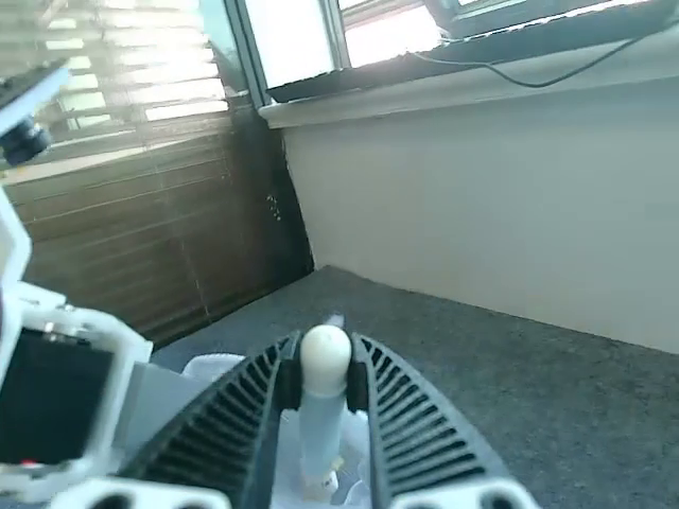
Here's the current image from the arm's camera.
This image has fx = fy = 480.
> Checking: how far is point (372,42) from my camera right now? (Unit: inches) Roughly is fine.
~47 in
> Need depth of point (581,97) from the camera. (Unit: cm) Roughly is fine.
~40 cm
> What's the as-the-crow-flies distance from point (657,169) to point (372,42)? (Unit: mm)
~952 mm
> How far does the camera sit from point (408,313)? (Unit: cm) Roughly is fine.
~59 cm
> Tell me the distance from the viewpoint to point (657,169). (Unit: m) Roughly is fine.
~0.38 m
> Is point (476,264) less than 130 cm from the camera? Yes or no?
yes
